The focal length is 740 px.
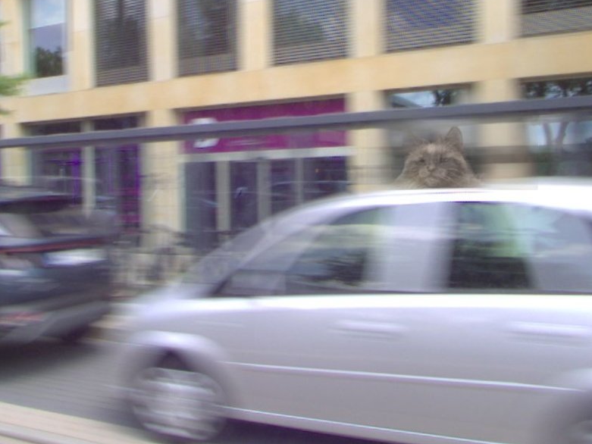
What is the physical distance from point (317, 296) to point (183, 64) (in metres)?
15.0

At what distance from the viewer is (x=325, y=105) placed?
54.9ft

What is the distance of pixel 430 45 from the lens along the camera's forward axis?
15.6 metres

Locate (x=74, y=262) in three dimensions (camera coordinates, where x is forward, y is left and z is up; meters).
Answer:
(6.57, 2.00, -0.35)

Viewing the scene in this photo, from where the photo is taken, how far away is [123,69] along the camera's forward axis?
21.1 m

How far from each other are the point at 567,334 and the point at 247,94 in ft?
46.4

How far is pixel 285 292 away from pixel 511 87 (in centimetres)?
1115

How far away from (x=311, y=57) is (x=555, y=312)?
13.7 meters

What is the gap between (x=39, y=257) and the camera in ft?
20.7

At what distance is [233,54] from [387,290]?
570 inches

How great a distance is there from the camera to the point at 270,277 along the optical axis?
4.41 m

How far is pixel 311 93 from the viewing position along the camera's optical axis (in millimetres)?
16474

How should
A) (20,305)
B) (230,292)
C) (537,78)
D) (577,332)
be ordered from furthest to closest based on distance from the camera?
(537,78)
(20,305)
(230,292)
(577,332)

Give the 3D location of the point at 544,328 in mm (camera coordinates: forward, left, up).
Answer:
(3760, -1201, -497)

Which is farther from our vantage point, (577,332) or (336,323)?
(336,323)

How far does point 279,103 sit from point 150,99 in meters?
3.54

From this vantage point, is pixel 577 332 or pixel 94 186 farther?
pixel 94 186

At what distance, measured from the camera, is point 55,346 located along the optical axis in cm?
768

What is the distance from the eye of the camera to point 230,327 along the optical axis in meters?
4.51

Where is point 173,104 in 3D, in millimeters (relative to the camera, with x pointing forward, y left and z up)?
(18167, 3038, 2800)

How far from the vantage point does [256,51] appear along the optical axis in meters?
17.1

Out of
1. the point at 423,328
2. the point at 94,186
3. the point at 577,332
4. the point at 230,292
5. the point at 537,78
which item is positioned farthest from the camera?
the point at 94,186
